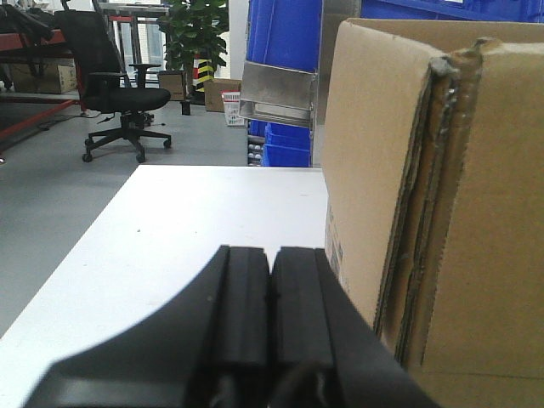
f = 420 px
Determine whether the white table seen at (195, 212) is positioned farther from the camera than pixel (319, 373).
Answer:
Yes
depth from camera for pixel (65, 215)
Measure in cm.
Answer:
214.6 cm.
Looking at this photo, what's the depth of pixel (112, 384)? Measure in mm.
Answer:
The camera is 56 mm from pixel (112, 384).
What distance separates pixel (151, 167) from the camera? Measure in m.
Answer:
Roughly 0.788 m.
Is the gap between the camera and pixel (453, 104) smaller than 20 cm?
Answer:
Yes
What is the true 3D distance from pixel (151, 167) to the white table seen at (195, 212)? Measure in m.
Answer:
Roughly 0.218 m.
